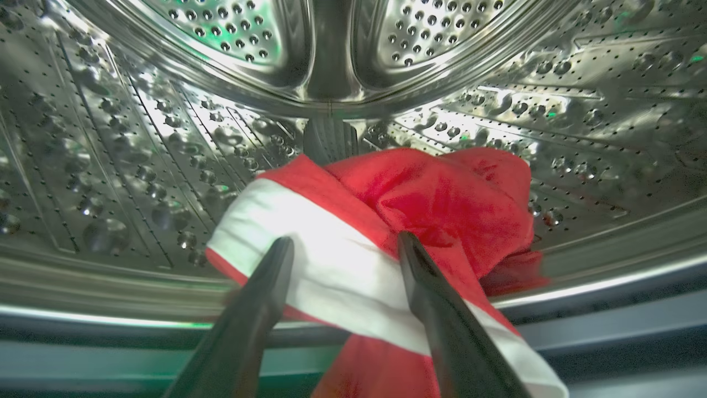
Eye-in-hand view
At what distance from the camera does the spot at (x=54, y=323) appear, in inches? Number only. 3.9
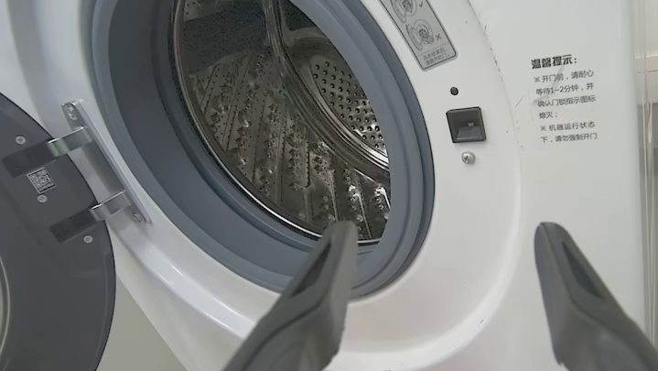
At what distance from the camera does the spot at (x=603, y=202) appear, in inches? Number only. 8.2
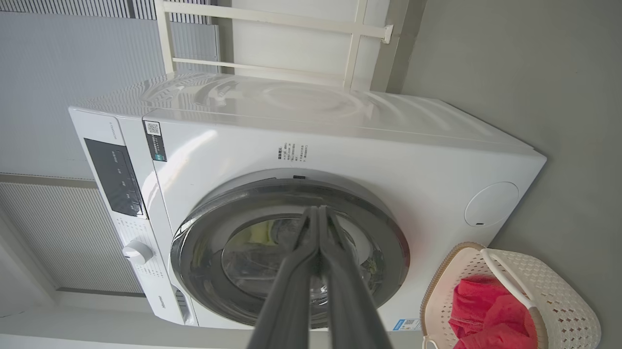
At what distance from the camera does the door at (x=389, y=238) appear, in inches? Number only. 15.6
